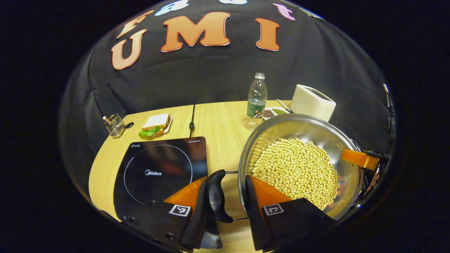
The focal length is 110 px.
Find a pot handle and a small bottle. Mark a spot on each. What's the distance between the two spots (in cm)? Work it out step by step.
Pot handle: pixel (214, 192), depth: about 10.3 cm
Small bottle: pixel (258, 89), depth: about 31.0 cm
Difference in the image plane: about 24.0 cm
Depth difference = 31.0 - 10.3 = 20.7 cm
Straight-line distance = sqrt(difference in the image plane^2 + depth difference^2) = sqrt(24.0^2 + 20.7^2) = 31.7 cm
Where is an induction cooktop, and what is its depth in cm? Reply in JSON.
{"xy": [163, 164], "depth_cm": 23.5}
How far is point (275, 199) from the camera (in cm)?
7.2
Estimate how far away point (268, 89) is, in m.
0.62
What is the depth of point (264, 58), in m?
0.49
